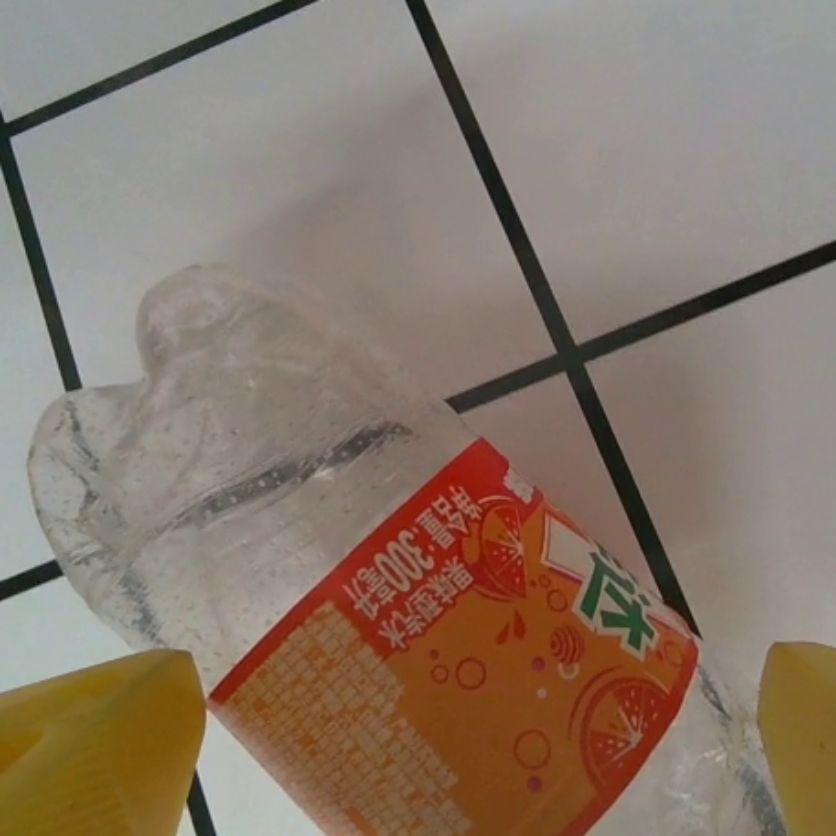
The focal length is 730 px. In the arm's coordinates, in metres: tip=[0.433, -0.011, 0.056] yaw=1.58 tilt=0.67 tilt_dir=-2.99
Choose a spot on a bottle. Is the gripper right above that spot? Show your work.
Bottle: at (450, 675)
Where the gripper would land: (480, 686)
Gap right in the image ≈ -0.003 m
Gap up in the image ≈ 0.002 m
Image right, in the arm's axes = (cos(yaw), sin(yaw)) = (cos(1.58), sin(1.58)) = (-0.009, 1.000)
Image up, in the arm's axes = (-sin(yaw), cos(yaw)) = (-1.000, -0.009)
Move = gap right × image right + gap up × image up = -0.003 × (-0.009, 1.000) + 0.002 × (-1.000, -0.009) = (-0.002, -0.003) m
New position = tip + move = (0.433, -0.011) + (-0.002, -0.003) = (0.431, -0.014) m
Distance to move = √((-0.002)² + (-0.003)²) = 0.004 m
Lined up (within 0.02 m)? 0.004 < 0.02, so yes
